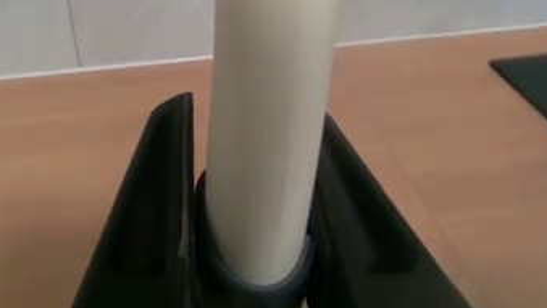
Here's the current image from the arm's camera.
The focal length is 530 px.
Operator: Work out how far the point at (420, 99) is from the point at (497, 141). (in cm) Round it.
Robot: 10
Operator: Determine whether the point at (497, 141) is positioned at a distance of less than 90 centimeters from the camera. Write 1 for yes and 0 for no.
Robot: 1
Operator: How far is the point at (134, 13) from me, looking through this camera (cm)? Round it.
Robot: 64
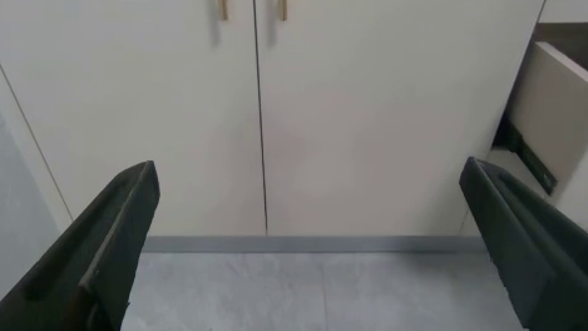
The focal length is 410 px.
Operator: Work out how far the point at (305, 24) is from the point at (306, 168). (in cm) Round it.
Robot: 27
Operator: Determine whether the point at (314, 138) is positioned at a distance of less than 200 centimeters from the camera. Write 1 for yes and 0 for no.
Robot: 1
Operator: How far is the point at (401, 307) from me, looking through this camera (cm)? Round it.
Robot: 87
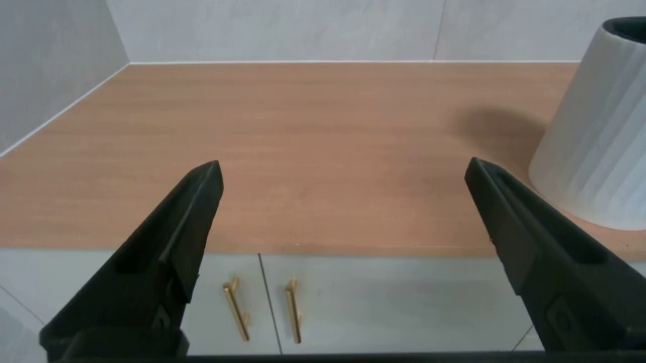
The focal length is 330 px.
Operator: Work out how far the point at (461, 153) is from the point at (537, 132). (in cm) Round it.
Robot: 17
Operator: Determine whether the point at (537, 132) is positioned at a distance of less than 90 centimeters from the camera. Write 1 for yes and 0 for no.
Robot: 1
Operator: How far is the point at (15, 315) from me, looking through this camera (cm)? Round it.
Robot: 50
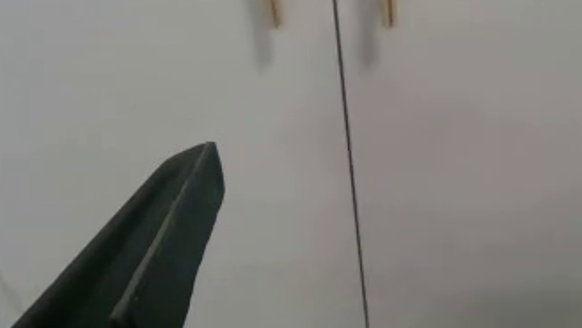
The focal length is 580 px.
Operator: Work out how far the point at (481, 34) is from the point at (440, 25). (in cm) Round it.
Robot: 3
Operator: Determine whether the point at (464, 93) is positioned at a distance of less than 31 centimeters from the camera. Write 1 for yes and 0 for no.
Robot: 0
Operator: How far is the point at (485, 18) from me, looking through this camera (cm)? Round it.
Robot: 42
